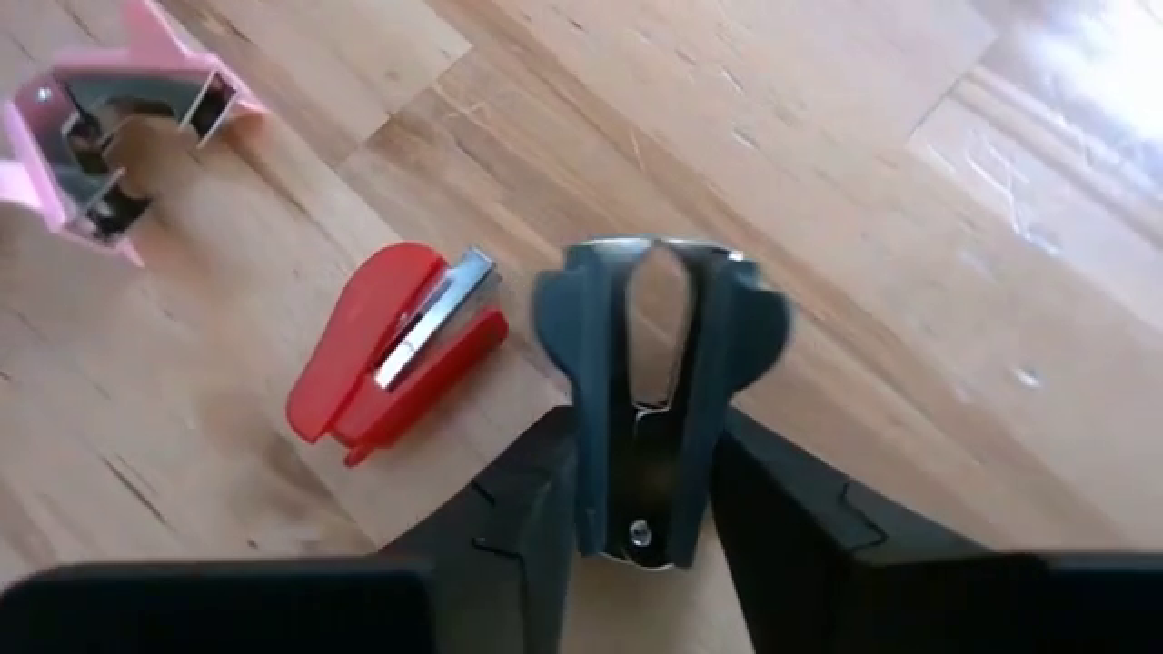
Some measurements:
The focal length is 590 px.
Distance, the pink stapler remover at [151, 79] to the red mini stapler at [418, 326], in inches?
3.1
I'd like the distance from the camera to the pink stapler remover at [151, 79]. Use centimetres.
11.5
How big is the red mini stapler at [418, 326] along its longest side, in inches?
1.7
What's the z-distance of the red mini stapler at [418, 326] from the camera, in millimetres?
99
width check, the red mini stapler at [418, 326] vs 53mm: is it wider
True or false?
false
